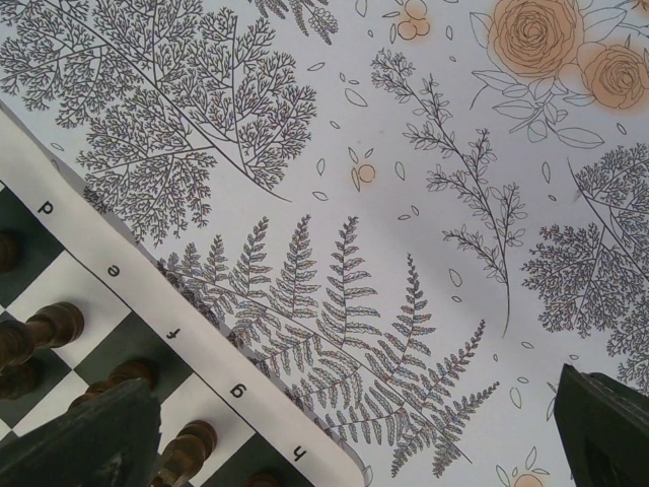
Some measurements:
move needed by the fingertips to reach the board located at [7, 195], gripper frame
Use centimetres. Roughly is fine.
15 cm to the left / 1 cm up / 10 cm forward

